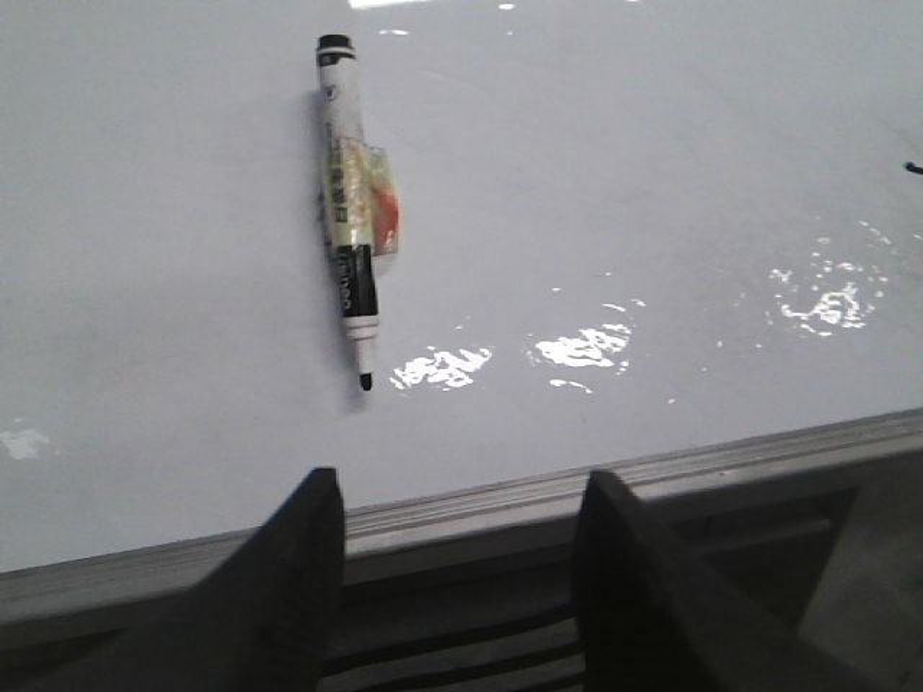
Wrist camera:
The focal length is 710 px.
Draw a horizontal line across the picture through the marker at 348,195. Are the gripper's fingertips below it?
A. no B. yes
B.
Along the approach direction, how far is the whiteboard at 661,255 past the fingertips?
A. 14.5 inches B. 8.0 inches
B.
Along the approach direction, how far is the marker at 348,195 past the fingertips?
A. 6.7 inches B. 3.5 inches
A.
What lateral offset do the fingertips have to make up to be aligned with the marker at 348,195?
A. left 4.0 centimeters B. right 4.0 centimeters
A.
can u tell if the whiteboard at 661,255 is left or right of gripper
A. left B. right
B.
